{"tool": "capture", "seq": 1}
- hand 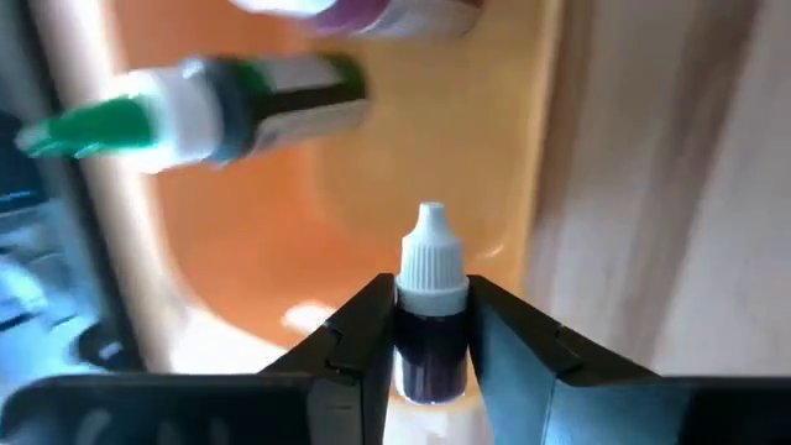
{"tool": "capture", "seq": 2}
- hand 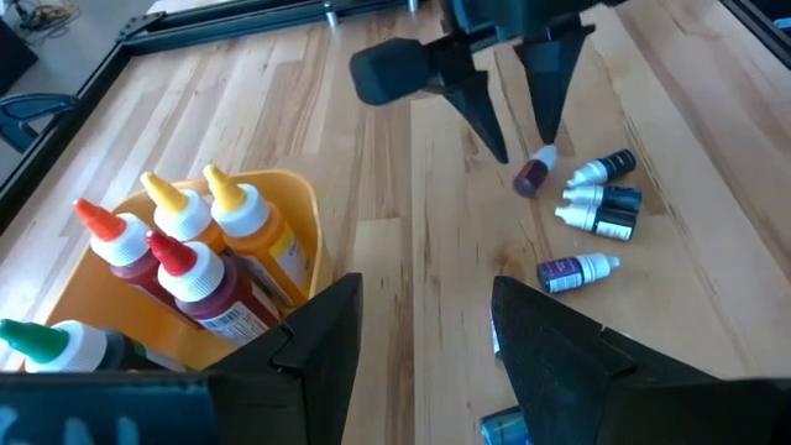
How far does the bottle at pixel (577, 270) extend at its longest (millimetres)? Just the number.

51

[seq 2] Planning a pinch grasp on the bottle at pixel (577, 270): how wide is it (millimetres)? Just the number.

18

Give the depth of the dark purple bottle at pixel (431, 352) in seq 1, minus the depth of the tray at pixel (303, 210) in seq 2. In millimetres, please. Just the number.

-158

